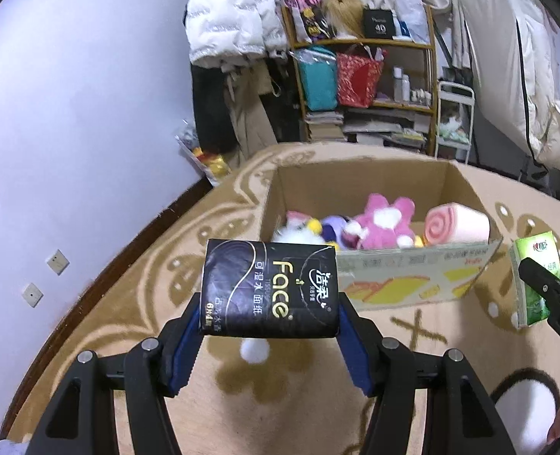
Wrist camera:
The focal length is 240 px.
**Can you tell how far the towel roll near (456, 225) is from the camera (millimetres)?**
180 mm.

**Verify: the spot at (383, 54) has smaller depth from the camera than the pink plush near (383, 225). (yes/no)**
No.

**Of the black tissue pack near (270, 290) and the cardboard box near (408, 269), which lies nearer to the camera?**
The black tissue pack.

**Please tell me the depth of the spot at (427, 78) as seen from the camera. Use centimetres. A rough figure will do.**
90 cm.

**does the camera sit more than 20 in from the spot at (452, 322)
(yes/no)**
No.

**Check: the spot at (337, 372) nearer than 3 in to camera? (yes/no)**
No.

